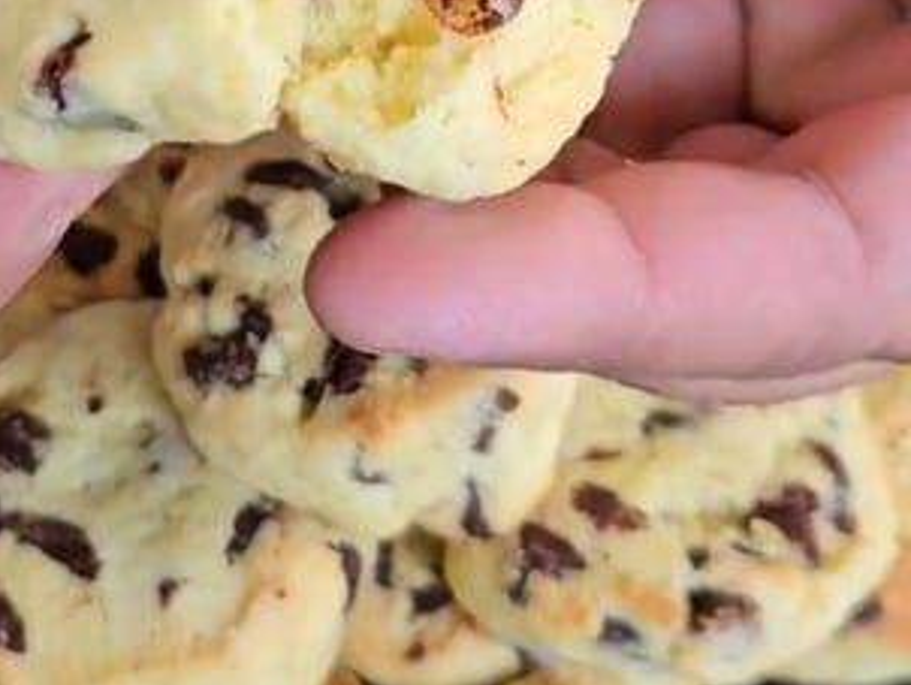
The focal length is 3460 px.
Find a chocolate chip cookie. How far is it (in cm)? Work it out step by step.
Position in the image: (324, 381)
Endpoints: (167, 212), (502, 529)
Span in the image = √((502 - 167)² + (529 - 212)²) = 461 px
Physical span ≈ 5.2 cm
Distance from the camera = focal length × physical span / span in the image = 3460 × 5.2 / 461 = 39.0 cm
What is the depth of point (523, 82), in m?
0.34
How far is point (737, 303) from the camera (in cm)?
36.1
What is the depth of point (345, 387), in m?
0.39
